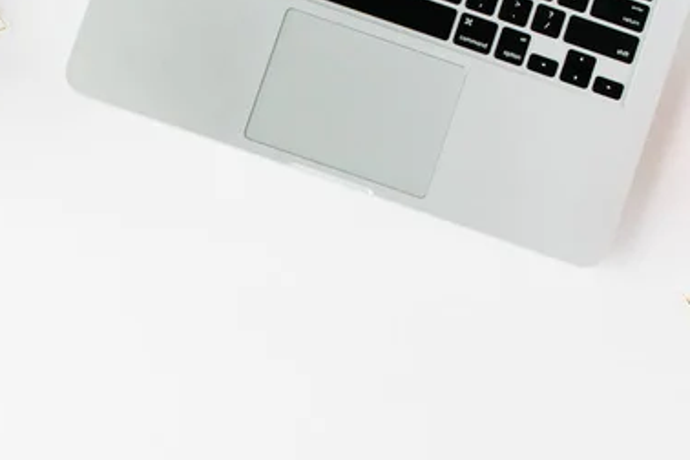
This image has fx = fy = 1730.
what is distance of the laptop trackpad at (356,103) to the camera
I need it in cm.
94.5 cm.
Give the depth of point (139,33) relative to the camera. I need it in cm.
93.6 cm.
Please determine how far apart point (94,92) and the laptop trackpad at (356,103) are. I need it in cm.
14.4 cm.
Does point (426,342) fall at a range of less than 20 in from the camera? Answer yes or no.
No.
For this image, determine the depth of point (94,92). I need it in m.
0.938 m.
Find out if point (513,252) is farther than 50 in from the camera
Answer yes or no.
No.
